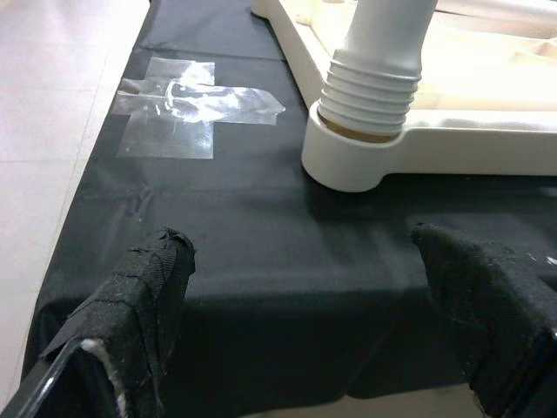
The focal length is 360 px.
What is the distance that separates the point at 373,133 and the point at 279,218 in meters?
0.063

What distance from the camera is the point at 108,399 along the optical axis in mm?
61

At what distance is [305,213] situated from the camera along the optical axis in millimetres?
179

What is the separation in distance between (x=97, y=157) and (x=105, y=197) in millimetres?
34

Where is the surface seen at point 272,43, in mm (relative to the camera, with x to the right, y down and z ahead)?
(-8, -160, 341)

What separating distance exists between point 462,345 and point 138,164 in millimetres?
172

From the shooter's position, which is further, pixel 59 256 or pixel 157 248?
pixel 59 256

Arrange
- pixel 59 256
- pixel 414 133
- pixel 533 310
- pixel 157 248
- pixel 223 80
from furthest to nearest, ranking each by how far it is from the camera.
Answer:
pixel 223 80 → pixel 414 133 → pixel 59 256 → pixel 157 248 → pixel 533 310

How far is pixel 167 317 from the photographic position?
0.258 feet

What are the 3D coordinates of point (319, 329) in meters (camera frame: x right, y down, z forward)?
(0.017, 0.054, 0.157)

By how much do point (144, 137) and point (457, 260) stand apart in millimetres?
185

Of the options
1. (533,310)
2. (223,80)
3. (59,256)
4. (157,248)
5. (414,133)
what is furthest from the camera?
(223,80)

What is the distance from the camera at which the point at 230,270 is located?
0.150m

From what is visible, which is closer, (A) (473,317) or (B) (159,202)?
(A) (473,317)

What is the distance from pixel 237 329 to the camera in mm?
149

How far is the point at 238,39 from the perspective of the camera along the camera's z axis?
341 millimetres

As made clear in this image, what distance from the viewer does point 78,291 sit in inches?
5.22

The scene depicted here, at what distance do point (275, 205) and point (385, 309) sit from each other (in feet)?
0.234

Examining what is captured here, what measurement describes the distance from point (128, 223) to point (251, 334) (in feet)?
0.245

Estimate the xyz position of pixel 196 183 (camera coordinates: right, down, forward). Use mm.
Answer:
(-44, -13, 185)

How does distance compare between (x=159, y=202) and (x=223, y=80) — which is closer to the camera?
(x=159, y=202)

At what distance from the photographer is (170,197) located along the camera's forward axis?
17.5 centimetres

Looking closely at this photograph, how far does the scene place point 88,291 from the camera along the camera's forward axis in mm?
133
